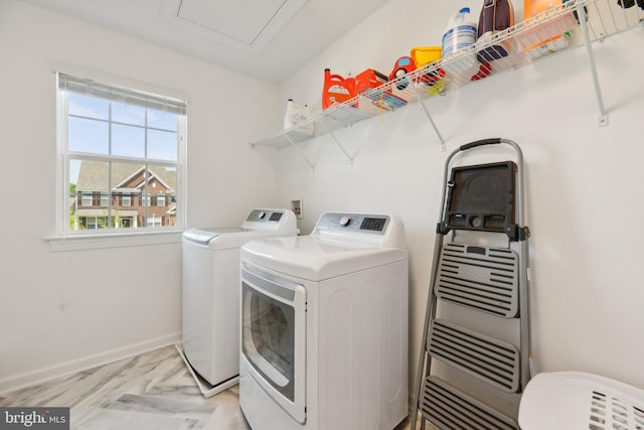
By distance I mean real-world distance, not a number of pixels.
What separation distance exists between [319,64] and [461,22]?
4.68ft

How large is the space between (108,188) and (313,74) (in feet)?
6.36

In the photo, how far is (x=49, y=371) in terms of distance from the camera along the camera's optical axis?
184 cm

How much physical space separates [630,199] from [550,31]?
67 centimetres

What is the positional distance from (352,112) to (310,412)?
1.65 m

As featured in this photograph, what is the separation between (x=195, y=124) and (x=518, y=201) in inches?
96.6

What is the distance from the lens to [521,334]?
105 centimetres

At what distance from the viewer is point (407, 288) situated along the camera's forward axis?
147cm

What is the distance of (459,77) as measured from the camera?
1334mm

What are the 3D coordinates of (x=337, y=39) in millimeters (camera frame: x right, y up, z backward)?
(124, 1392, -2156)

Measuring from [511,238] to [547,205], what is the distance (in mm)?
215

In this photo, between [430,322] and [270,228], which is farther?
[270,228]

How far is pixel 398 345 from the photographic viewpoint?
4.61 ft

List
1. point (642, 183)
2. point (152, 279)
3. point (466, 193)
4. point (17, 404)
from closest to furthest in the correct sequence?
point (642, 183) < point (466, 193) < point (17, 404) < point (152, 279)

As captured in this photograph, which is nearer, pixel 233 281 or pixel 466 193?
pixel 466 193

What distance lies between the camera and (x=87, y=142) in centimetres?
203

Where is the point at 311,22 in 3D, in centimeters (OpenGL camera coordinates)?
(-8, 138, -195)

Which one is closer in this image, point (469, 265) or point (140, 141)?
point (469, 265)

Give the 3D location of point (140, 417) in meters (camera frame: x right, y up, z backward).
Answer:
(-1.03, -1.14, -1.53)

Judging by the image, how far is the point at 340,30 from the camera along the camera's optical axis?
2053 mm

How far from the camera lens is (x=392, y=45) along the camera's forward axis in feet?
5.70

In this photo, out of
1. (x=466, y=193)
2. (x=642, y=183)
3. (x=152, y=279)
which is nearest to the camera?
(x=642, y=183)

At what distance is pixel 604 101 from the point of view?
3.27 feet
